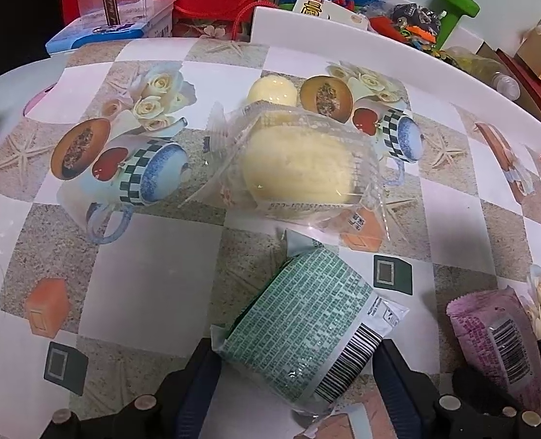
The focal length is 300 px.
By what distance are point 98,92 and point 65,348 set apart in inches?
7.08

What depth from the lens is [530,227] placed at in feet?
0.642

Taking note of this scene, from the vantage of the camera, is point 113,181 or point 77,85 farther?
point 77,85

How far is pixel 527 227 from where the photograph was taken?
195mm

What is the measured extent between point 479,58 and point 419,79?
0.791ft

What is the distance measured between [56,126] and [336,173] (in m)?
0.195

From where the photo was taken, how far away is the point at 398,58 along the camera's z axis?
9.79 inches

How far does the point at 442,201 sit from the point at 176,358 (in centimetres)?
19.1

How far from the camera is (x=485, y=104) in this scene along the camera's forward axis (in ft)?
0.850

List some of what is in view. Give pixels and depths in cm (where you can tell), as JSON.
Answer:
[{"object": "yellow bun", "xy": [295, 162], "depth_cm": 12.4}, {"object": "green snack pack", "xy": [310, 328], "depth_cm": 10.5}, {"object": "white board", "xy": [393, 55], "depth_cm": 24.8}, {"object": "green dumbbell", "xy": [456, 6]}]

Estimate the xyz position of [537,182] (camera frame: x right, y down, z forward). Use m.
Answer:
(0.284, -0.055, 0.228)

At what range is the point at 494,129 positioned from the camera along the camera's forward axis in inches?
9.74

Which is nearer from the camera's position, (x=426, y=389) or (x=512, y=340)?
(x=426, y=389)

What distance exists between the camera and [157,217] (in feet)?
0.484

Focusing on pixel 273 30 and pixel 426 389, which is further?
pixel 273 30

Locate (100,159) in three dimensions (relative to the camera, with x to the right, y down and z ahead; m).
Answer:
(-0.104, -0.041, 0.162)

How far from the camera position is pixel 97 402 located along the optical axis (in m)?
0.098

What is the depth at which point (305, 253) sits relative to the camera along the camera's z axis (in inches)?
4.81
